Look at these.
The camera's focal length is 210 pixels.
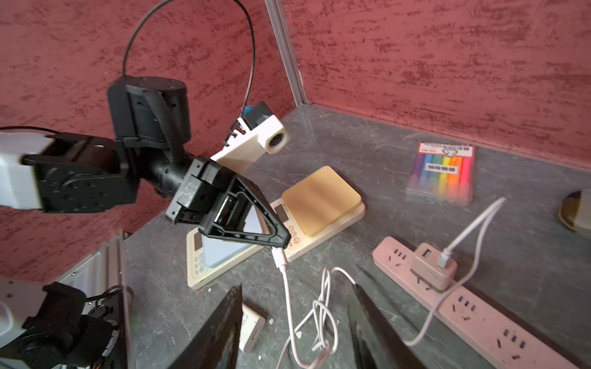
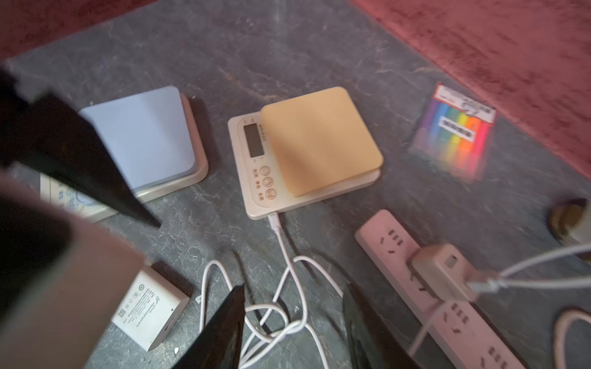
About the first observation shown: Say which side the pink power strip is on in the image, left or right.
Right

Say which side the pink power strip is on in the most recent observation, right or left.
Right

